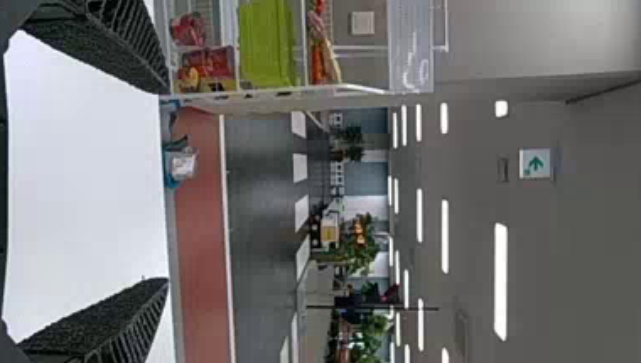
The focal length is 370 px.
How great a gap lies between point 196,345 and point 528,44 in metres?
2.824

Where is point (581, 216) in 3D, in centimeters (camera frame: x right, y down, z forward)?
(187.7, 25.7, 264.0)

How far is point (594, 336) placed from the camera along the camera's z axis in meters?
2.522

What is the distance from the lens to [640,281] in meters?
2.105

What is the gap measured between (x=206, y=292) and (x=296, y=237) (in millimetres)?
4314

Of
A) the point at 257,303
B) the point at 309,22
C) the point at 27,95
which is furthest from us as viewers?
the point at 257,303

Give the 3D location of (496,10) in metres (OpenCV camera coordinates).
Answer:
(0.955, -0.924, 1.993)

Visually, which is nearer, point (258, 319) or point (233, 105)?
point (233, 105)

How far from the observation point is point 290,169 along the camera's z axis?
6.689 meters

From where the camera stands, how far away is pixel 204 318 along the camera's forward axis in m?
2.703

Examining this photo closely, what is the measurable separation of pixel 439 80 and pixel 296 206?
5.352 meters

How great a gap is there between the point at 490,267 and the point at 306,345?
4.473 metres

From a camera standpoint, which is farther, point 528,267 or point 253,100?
point 528,267

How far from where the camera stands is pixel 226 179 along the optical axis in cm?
329.1

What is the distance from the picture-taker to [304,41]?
4.645 feet

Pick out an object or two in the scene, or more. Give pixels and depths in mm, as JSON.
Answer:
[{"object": "arrow sign", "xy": [535, 164], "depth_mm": 2926}]

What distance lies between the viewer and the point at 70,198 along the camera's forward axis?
0.385m

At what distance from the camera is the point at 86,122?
0.413 meters
